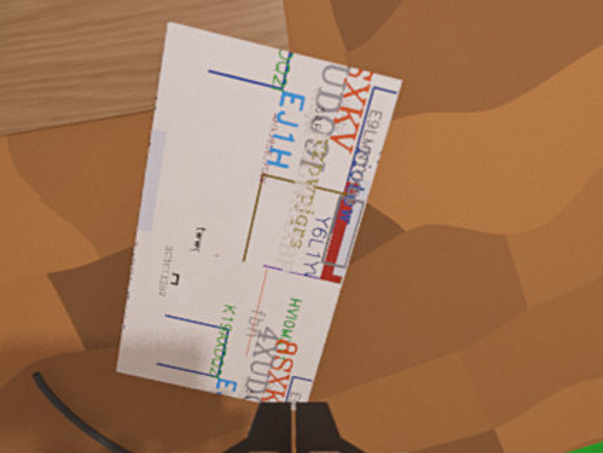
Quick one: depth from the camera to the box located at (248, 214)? 0.23 m.
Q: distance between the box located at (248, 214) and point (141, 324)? 0.08 m.
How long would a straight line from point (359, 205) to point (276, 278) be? 0.06 m.
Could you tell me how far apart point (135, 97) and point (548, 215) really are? 0.22 m.
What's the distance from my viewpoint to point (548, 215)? 0.26 m.
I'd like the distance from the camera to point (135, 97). 0.24 m.
